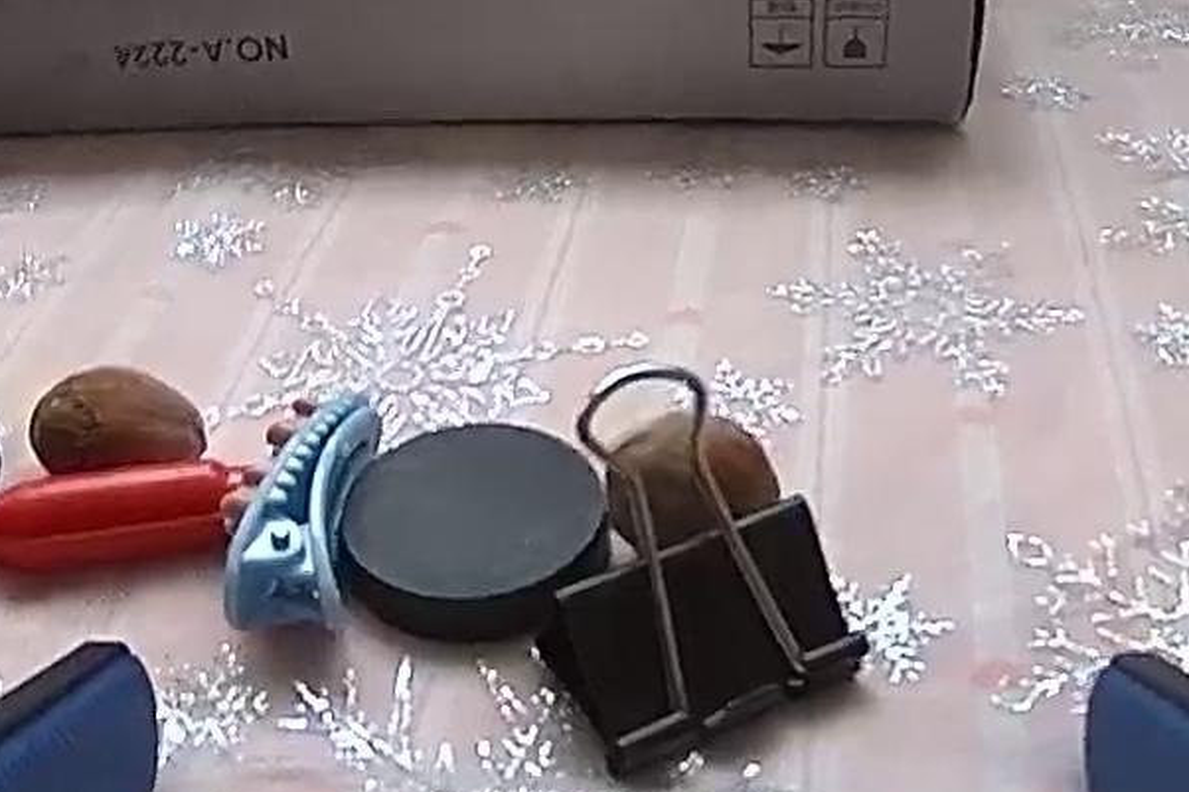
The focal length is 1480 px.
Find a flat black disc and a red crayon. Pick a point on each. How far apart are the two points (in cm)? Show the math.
Flat black disc: at (476, 528), depth ≈ 17.8 cm
Red crayon: at (91, 518), depth ≈ 17.9 cm
Gap in the image plane ≈ 5.1 cm
Depth gap = 17.9 − 17.8 = 0.1 cm
Straight-line distance = √(gap in the image plane² + depth gap²) = √(5.1² + 0.1²) = 5.1 cm
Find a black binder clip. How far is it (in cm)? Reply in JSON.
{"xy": [704, 623], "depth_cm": 16.3}
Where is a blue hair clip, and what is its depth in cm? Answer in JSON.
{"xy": [293, 524], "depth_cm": 17.1}
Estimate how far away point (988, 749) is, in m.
0.15
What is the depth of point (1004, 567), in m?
0.18
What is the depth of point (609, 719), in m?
0.16
